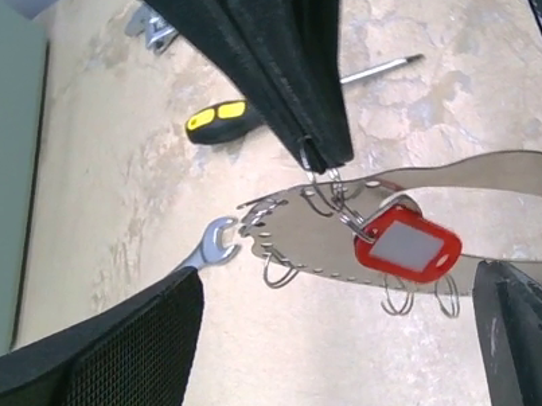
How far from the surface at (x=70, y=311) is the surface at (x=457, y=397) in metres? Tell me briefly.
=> Around 0.37 m, point to point.
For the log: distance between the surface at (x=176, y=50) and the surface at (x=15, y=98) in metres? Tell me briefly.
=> 0.21 m
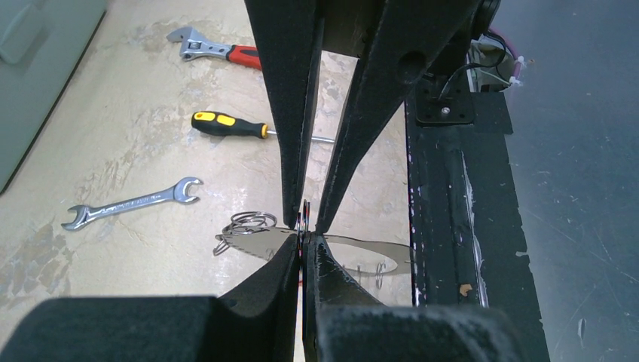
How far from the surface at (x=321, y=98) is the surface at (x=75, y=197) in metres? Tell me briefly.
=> Around 0.34 m, point to point.
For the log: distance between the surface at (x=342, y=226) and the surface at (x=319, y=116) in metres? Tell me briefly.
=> 0.16 m
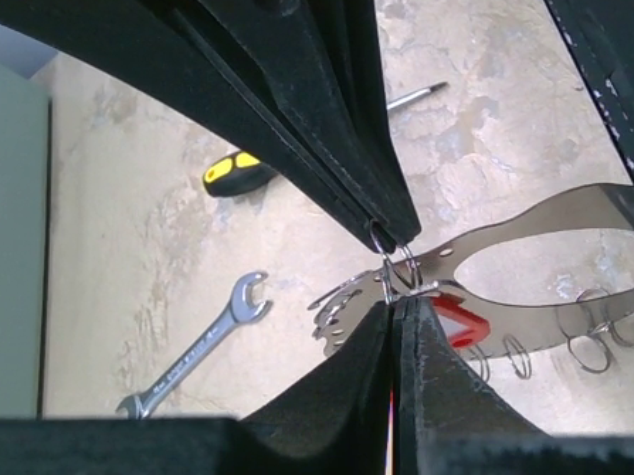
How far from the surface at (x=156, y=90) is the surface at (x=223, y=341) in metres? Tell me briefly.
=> Around 0.34 m, point to point.
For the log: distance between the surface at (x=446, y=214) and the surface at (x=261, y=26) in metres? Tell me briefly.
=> 0.26 m
